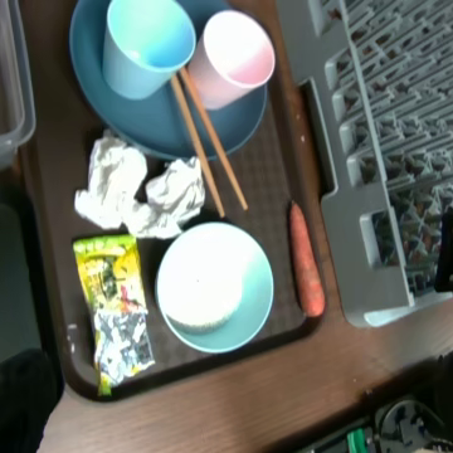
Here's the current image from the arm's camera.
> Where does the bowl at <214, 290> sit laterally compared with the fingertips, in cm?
3.1 centimeters left
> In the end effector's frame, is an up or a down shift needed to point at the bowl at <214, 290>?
down
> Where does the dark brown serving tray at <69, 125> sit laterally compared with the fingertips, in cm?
16.6 centimeters left
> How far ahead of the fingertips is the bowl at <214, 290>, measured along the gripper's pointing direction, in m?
0.276 meters
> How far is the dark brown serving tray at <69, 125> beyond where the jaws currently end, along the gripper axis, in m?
0.319 meters
